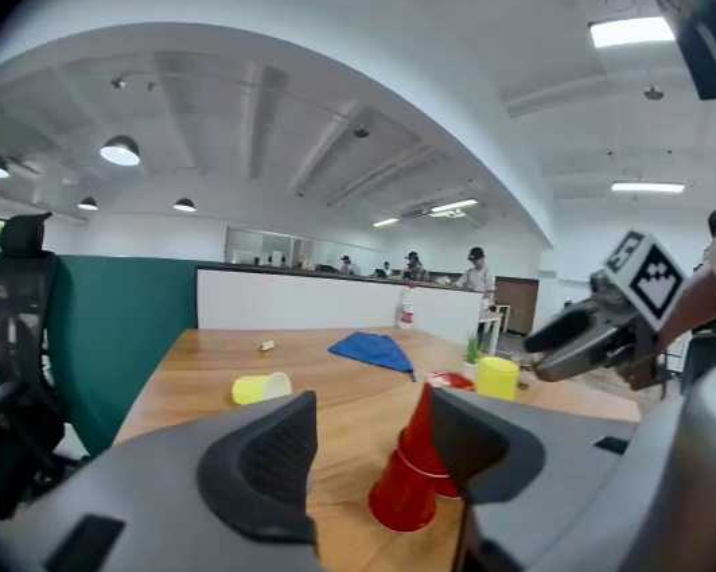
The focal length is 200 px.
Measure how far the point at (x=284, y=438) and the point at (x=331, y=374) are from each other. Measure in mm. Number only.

420

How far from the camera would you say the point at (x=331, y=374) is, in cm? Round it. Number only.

45

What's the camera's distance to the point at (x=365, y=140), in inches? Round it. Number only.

124

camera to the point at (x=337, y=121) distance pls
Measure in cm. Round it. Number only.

261

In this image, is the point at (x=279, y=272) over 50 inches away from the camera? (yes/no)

No

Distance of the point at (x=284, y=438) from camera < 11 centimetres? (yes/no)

Yes

